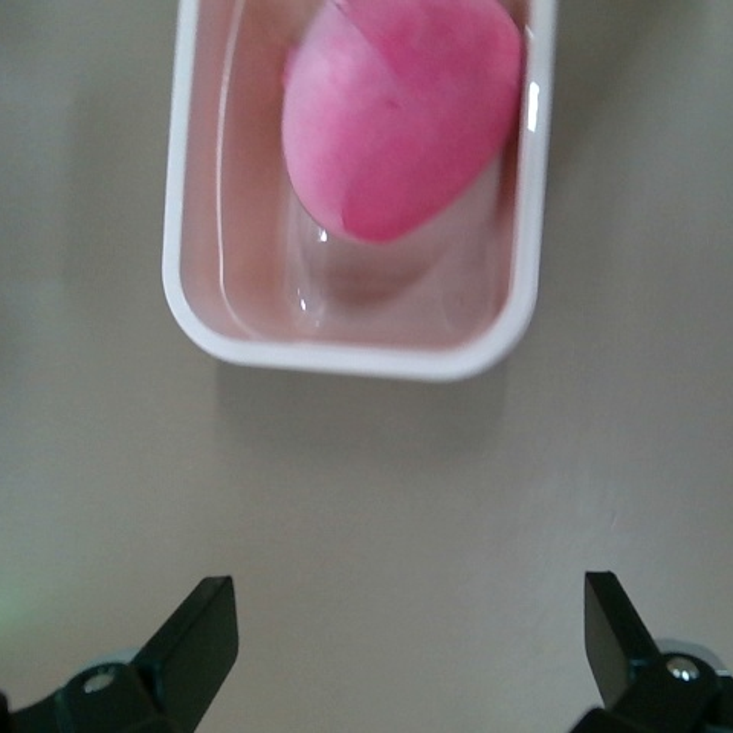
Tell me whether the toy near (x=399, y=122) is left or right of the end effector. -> From what I can see, left.
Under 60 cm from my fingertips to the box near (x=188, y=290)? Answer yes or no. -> Yes
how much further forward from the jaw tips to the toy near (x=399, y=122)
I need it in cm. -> About 23 cm, forward only.
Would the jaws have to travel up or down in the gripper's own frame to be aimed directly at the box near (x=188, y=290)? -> Go up.
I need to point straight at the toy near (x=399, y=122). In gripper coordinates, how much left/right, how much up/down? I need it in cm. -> You'd move 2 cm left and 19 cm up.
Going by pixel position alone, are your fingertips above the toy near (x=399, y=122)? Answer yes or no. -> No.
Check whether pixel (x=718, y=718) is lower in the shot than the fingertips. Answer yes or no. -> Yes.
